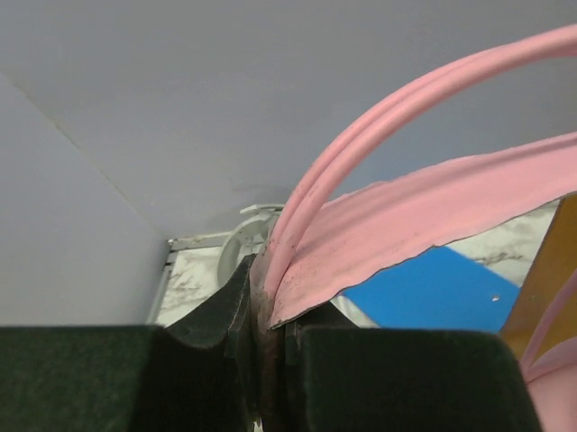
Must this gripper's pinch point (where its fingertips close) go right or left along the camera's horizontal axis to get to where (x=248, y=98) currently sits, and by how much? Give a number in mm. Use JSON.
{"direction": "left", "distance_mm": 49}

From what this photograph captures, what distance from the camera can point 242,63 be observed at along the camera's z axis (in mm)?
413

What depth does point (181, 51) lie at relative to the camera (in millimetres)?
410

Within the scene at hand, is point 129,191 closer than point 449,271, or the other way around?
point 449,271

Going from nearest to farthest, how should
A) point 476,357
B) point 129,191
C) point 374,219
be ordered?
point 476,357, point 374,219, point 129,191

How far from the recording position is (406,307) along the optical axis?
49.0cm

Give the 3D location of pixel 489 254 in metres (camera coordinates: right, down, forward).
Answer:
(0.293, 0.050, 0.517)

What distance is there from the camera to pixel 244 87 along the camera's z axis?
44.0 cm

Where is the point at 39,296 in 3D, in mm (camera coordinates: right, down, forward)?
(-338, 102, 467)

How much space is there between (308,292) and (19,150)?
0.538 metres

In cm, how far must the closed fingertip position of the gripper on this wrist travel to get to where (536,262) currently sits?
24.6

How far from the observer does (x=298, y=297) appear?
0.088 m

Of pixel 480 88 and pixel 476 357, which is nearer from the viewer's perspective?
pixel 476 357

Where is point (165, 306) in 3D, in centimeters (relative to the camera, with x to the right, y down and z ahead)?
(-22.2, 15.2, 62.0)

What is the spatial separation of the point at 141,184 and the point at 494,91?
54.4 centimetres

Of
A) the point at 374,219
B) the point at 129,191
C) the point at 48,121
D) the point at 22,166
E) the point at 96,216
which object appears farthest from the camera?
the point at 129,191

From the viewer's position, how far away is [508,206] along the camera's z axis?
8.7cm

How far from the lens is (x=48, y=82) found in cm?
46.1

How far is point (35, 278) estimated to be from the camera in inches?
18.31

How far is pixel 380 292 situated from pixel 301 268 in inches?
17.68

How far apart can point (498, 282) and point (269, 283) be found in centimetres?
46.7

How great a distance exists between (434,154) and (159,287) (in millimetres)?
537

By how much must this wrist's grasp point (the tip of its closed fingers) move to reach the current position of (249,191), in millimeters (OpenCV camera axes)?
(-65, -69, 453)

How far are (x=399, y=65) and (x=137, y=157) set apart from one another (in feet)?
1.347

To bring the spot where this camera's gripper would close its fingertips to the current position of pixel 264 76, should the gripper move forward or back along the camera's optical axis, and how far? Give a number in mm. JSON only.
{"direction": "forward", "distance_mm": 276}

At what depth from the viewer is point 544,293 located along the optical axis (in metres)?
0.293

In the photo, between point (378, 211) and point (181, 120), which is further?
point (181, 120)
